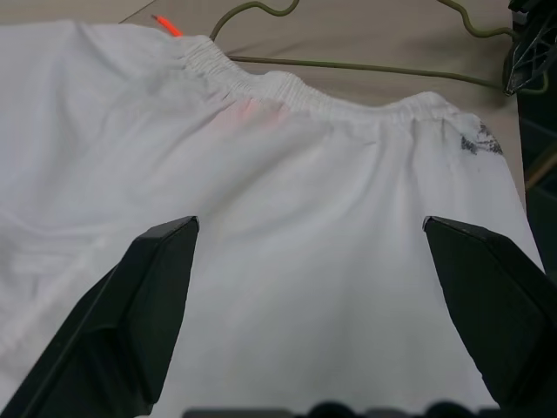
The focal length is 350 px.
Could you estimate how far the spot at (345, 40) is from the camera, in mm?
Roughly 341 mm.

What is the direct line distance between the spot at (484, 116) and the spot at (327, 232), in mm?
Roughly 186 mm in a straight line.

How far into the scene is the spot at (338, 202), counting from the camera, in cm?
About 20.8 cm.

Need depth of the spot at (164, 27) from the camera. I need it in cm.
It's roughly 33.6 cm from the lens.

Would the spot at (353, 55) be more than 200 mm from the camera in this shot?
Yes

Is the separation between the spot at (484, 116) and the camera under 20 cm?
No

